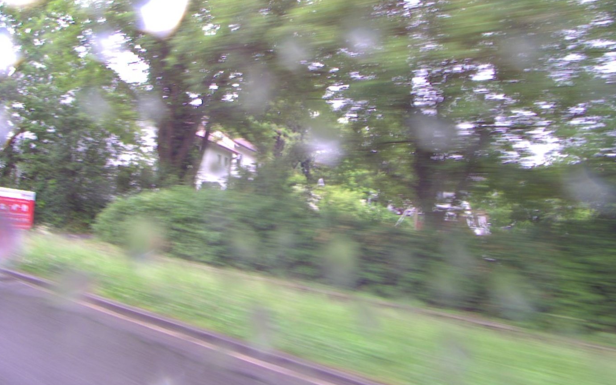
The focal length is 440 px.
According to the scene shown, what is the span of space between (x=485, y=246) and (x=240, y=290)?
465cm

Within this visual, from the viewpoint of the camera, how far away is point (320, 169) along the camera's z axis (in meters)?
12.0

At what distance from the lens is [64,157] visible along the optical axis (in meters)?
18.4

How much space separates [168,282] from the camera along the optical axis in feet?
21.7

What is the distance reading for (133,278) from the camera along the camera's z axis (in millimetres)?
6848

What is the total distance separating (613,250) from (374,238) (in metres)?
4.14

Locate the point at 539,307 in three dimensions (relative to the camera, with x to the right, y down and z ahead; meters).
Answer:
(4.06, 1.95, 7.77)

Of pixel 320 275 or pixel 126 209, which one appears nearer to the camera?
pixel 320 275

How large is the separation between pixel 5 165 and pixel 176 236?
1613 centimetres

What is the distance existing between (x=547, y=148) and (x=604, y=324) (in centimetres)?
394

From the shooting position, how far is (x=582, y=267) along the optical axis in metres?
7.74

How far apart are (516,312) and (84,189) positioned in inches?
702

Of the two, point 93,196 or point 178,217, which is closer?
point 178,217

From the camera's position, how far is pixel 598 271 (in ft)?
25.5

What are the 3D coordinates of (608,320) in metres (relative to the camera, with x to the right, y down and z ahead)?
(5.10, 2.10, 7.53)

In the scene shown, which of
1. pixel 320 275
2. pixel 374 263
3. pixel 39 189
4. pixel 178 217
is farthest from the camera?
pixel 39 189

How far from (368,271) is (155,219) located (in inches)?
236

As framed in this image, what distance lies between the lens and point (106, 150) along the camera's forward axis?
21.0m

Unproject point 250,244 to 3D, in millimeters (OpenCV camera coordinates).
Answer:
(-1358, 1187, 10275)

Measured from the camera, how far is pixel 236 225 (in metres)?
10.6

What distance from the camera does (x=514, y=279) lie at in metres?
7.89

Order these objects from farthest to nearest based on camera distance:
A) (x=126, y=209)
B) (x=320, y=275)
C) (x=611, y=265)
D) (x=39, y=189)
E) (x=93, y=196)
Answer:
(x=93, y=196), (x=39, y=189), (x=126, y=209), (x=320, y=275), (x=611, y=265)

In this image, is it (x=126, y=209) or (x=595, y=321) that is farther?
(x=126, y=209)
